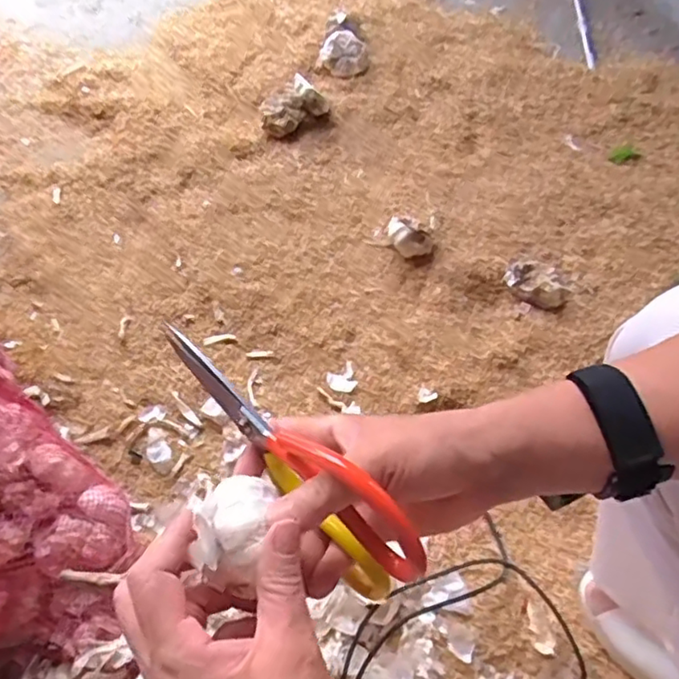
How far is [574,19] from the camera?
3.775ft

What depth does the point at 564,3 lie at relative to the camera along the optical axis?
3.846ft

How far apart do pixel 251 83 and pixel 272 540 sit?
949 millimetres

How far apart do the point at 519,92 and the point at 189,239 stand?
613 millimetres

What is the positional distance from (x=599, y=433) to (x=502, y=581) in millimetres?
406

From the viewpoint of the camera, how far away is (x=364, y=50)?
1051 millimetres

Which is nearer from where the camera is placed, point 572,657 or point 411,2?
point 572,657

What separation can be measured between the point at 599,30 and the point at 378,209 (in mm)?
626

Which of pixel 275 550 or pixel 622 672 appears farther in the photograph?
pixel 622 672

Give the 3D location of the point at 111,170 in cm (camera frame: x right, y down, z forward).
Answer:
(-36.6, -27.2, 98.7)

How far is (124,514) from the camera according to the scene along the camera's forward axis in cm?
67.5

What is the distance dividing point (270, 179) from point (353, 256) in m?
0.192

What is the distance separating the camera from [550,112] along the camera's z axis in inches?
40.88

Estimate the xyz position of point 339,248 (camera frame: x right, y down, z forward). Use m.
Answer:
(0.001, -0.136, 0.919)

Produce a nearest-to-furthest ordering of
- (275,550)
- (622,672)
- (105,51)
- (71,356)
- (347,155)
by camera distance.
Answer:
1. (275,550)
2. (622,672)
3. (71,356)
4. (347,155)
5. (105,51)

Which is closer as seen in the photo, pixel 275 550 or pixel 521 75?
pixel 275 550

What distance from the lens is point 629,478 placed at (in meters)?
0.323

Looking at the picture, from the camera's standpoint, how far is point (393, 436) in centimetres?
31.5

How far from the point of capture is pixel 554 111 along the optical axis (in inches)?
40.93

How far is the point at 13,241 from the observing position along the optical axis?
95.6 centimetres

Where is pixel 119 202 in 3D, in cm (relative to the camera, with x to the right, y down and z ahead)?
(-34.6, -21.5, 96.3)

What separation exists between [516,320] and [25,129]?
0.899 metres

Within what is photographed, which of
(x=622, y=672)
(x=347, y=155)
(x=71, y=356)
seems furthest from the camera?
(x=347, y=155)
